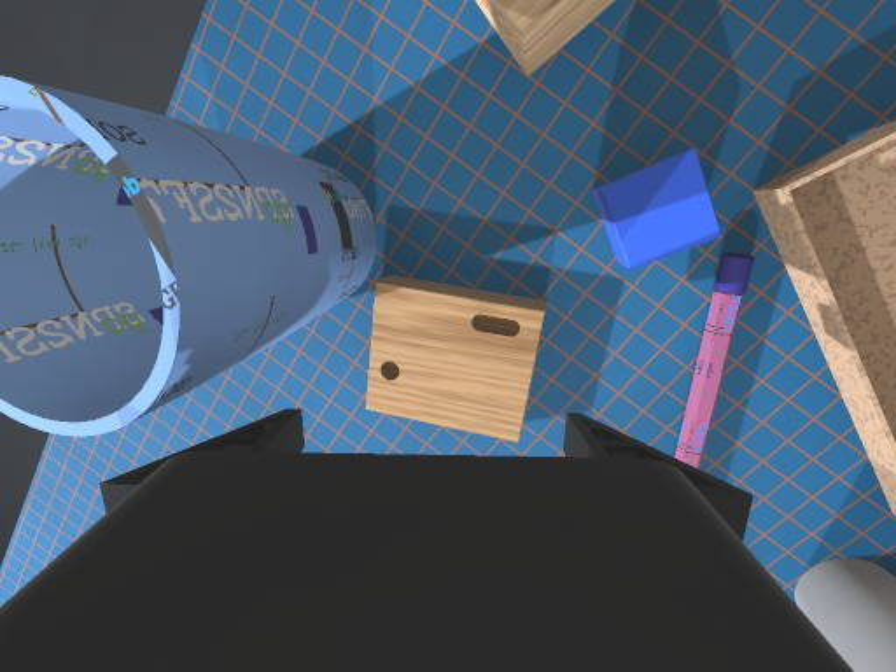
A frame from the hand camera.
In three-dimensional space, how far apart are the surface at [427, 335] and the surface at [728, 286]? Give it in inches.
5 inches
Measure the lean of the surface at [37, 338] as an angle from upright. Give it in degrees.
1°
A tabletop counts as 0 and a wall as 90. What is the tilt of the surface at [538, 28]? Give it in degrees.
90°
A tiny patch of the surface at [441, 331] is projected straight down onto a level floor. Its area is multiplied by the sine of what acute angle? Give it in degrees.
90°
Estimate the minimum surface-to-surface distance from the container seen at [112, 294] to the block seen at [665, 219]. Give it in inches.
4 inches
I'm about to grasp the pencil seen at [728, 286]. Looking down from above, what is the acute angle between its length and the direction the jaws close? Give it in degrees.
87°
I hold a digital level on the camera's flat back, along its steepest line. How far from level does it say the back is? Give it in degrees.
20°
